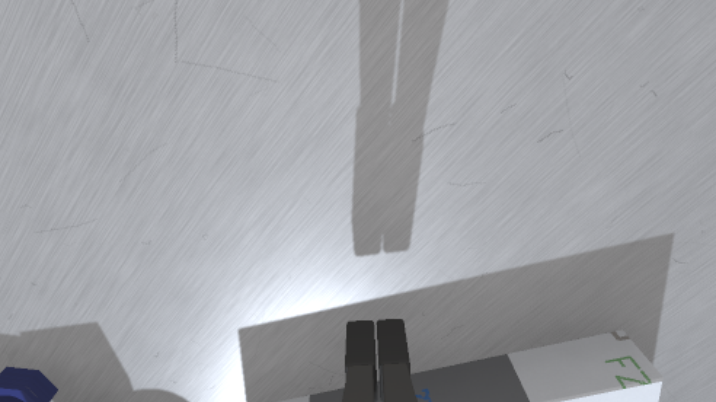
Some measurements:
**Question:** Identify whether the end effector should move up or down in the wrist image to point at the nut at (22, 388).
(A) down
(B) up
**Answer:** (A) down

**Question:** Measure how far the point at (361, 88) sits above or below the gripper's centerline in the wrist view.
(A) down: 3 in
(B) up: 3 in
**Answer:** (B) up: 3 in

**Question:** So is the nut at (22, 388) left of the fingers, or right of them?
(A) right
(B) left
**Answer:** (B) left

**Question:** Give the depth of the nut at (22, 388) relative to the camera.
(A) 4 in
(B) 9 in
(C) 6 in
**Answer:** (C) 6 in

